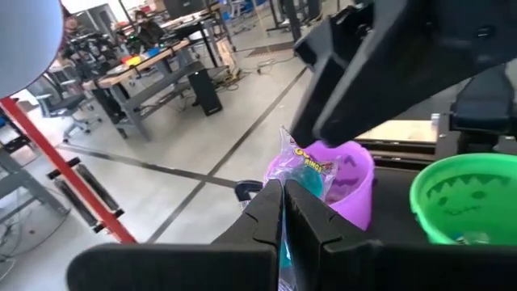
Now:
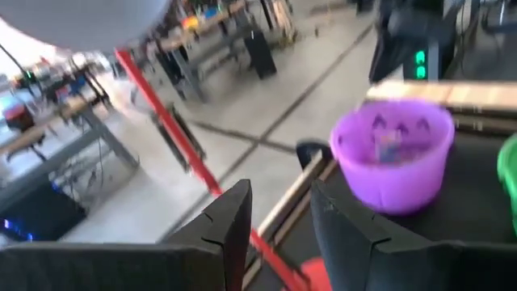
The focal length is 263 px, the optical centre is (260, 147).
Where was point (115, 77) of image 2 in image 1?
[44, 115]
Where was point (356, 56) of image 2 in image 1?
[295, 93]
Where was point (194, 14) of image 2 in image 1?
[137, 52]
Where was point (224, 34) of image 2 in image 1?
[167, 71]
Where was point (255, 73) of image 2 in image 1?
[201, 110]
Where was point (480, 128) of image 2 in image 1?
[398, 160]
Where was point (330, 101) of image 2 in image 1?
[275, 135]
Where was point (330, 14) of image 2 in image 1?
[271, 55]
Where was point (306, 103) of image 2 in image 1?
[252, 138]
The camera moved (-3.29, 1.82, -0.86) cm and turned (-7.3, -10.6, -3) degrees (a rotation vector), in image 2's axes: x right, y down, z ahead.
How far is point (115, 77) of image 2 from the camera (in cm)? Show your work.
Match in image 1: (44, 115)
Lens distortion: small
Without the rotation = (44, 115) rotated by (7.3, 10.6, 3) degrees = (114, 77)
Disparity in x = 114 - 115 = -1 px, too small to triangulate
Depth ≈ 510.6 cm
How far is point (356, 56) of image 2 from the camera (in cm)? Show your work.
Match in image 1: (295, 93)
Lens distortion: small
Without the rotation = (295, 93) rotated by (7.3, 10.6, 3) degrees = (353, 57)
Disparity in x = 353 - 356 = -3 px, too small to triangulate
Depth ≈ 292.6 cm
